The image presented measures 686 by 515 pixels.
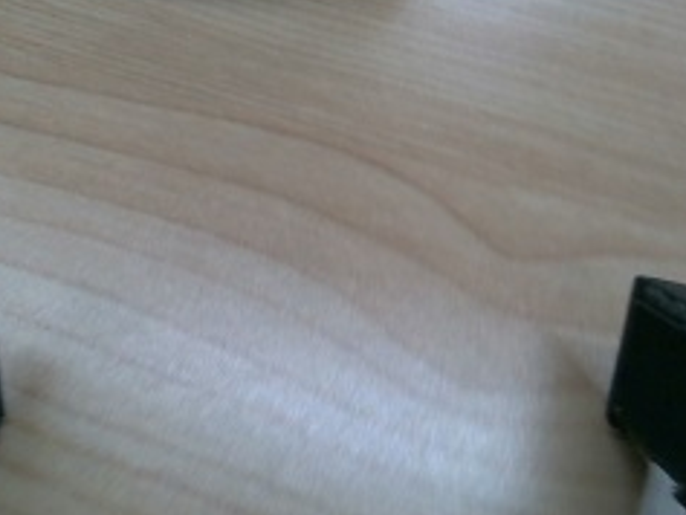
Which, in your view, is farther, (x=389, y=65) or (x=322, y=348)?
(x=389, y=65)

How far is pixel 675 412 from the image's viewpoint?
0.264ft

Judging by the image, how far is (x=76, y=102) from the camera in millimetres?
118

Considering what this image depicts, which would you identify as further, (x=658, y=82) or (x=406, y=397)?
(x=658, y=82)

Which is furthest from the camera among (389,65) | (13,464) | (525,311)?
(389,65)

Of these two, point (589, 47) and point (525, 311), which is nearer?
point (525, 311)

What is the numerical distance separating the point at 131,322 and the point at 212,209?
0.025 m

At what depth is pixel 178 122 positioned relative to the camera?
0.119 meters

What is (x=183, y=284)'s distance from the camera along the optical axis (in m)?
0.104

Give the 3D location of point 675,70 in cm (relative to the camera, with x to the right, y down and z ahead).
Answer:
(6.7, -3.8, 14.0)

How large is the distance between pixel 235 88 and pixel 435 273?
5.4cm

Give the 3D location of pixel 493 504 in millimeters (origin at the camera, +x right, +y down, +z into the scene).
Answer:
(22, 36, 96)

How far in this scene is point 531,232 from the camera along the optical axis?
0.388ft

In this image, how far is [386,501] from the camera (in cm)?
9.4

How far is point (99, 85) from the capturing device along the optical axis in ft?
0.396

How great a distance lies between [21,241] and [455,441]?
8.0 centimetres

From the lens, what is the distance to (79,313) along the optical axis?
9.9 centimetres

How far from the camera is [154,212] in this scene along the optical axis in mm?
110

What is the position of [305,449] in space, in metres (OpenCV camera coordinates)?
(-0.006, 0.029, 0.096)

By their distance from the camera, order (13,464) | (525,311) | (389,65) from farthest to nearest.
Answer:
1. (389,65)
2. (525,311)
3. (13,464)

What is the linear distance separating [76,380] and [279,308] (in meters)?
0.035

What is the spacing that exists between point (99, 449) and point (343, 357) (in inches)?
1.60

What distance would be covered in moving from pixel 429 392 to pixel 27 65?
10.0 centimetres
